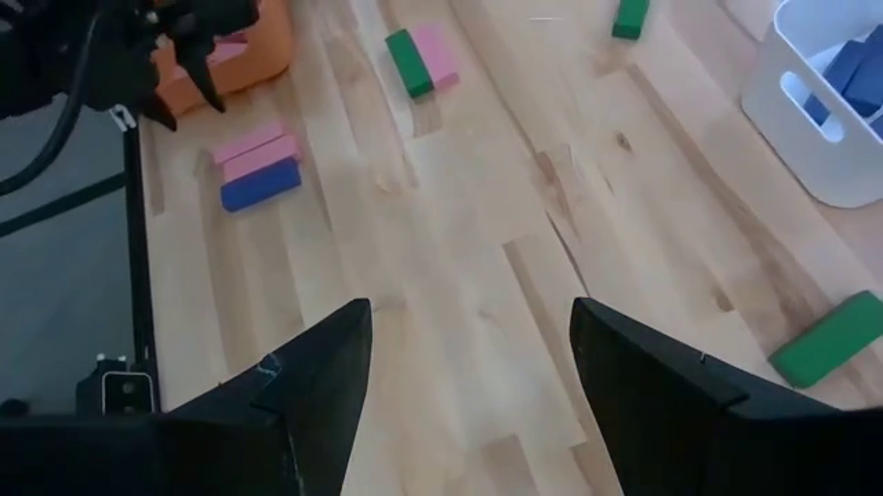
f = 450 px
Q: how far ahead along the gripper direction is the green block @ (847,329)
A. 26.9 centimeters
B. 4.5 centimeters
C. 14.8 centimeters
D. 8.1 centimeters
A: C
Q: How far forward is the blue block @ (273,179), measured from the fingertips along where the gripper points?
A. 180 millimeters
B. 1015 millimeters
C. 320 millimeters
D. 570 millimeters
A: C
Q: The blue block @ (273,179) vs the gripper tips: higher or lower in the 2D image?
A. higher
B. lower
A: A
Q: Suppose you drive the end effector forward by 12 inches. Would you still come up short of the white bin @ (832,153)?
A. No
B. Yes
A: A
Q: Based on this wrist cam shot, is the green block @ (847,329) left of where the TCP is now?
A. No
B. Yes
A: A
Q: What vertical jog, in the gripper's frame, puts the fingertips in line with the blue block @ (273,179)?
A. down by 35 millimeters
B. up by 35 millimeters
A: A
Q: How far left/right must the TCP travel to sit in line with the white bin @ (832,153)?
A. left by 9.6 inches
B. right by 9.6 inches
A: B
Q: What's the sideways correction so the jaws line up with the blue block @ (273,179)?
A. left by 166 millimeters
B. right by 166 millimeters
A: A
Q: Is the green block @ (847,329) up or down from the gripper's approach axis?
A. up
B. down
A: B
